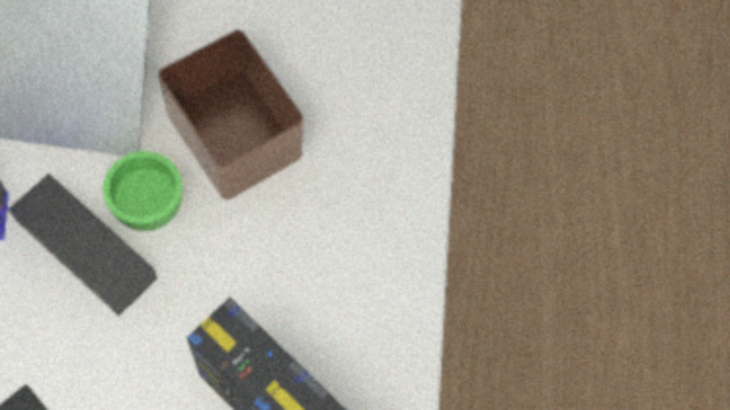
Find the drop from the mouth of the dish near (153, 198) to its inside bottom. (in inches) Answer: about 0.7 inches
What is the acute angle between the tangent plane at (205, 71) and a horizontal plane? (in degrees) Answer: about 90 degrees
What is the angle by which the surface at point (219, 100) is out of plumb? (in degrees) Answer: about 90 degrees
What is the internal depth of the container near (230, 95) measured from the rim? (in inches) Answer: about 2.3 inches
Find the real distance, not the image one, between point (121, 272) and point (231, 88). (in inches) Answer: about 6.6 inches
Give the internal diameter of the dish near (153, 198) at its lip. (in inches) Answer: about 1.8 inches
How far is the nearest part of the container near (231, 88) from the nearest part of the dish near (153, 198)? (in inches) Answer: about 0.7 inches
